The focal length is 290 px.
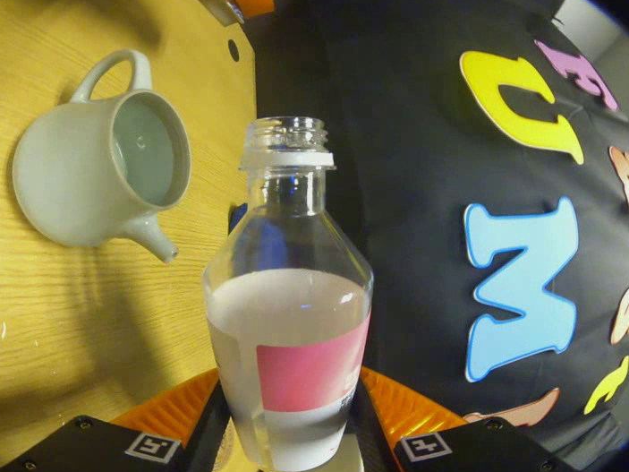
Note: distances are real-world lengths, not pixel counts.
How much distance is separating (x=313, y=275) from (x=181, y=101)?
1.014 feet

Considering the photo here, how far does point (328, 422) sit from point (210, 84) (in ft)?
1.494

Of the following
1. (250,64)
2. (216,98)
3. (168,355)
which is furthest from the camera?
(250,64)

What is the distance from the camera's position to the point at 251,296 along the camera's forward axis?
0.247 feet

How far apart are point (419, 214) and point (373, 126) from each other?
0.624ft

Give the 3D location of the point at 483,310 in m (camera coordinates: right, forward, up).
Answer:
(0.301, 0.421, -0.142)

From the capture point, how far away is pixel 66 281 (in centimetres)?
11.8

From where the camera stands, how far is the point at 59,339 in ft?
0.328

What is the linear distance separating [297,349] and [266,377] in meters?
0.017

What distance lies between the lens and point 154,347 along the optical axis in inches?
7.43

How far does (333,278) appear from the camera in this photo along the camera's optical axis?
8.1cm

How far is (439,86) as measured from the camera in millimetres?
454

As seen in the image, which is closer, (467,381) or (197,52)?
(197,52)

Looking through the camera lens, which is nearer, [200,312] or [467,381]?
[200,312]

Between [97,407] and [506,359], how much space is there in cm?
61.7

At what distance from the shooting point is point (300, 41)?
46.0 cm

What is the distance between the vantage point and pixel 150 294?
0.202 metres

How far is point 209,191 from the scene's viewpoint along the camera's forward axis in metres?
0.338

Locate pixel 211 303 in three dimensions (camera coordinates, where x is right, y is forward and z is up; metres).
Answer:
(-0.031, 0.081, -0.023)

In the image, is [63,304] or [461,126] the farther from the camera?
[461,126]

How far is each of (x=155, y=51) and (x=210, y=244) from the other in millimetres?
271

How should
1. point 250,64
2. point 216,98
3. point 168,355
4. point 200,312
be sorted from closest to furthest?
point 168,355
point 200,312
point 216,98
point 250,64

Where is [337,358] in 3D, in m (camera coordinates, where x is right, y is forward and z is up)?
(0.008, 0.081, -0.043)
